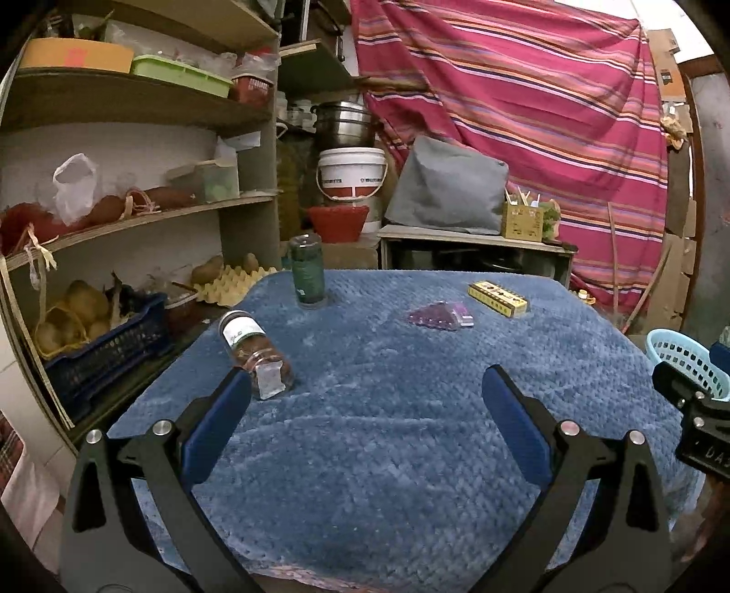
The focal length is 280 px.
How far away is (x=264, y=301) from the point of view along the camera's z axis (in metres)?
0.52

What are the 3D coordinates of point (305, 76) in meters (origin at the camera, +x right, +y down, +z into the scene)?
(-0.261, -0.944, 0.962)

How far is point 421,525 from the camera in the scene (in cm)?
14.2

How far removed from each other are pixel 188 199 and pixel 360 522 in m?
0.71

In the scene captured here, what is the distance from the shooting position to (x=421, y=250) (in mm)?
1086

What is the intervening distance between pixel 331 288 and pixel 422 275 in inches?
8.08

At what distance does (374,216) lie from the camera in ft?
3.90

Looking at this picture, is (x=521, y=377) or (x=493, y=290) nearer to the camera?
(x=521, y=377)

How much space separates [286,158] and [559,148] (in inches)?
50.50

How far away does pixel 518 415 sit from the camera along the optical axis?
0.08 metres

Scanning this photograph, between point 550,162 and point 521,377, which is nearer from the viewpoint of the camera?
point 521,377

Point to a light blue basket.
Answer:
(687, 363)

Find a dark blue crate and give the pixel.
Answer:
[107, 351]

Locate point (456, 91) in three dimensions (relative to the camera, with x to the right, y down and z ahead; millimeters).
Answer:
(427, -938, 1034)

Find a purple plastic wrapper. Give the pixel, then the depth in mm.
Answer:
(440, 316), 442 mm

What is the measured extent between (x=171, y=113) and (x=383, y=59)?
107.2 centimetres

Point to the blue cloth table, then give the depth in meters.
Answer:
(388, 434), 0.230 meters

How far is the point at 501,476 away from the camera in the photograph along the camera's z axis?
0.17m

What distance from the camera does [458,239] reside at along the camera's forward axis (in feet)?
2.98

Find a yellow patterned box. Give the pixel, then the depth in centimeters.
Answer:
(497, 299), 47.1 centimeters

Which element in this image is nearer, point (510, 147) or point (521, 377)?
point (521, 377)

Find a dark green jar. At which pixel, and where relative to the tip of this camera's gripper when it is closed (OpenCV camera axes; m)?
[308, 274], offset (-0.094, -0.062, 0.335)

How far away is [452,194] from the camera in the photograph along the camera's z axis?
0.97 m
